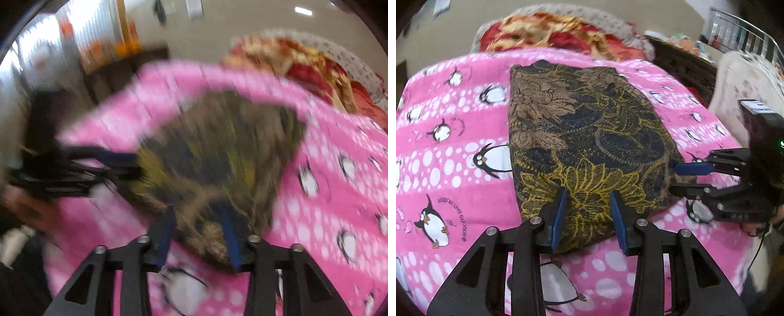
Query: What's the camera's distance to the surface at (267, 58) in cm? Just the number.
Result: 47.8
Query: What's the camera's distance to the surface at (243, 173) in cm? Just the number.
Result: 14.5
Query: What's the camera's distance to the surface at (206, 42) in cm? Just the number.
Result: 106.2
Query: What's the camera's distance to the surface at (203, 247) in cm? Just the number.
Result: 11.5
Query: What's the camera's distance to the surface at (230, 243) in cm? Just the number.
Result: 7.8
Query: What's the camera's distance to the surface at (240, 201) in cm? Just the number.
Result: 12.9
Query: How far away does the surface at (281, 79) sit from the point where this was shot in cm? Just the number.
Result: 35.7
